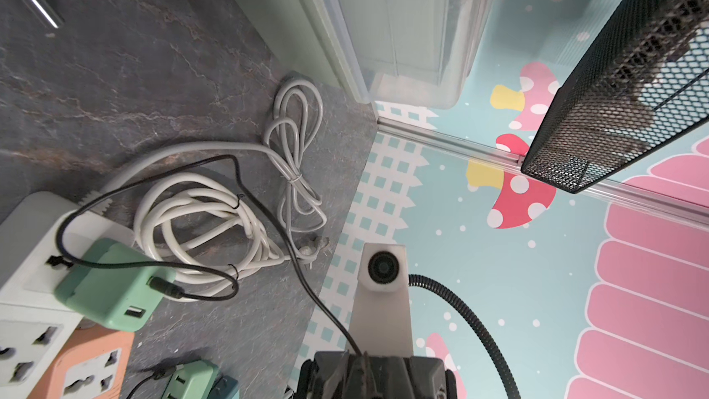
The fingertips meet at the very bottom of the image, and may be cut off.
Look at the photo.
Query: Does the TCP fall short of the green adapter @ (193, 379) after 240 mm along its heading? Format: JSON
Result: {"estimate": false}
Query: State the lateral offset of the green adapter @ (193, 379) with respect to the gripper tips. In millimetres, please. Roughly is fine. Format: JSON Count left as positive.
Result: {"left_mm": 208}
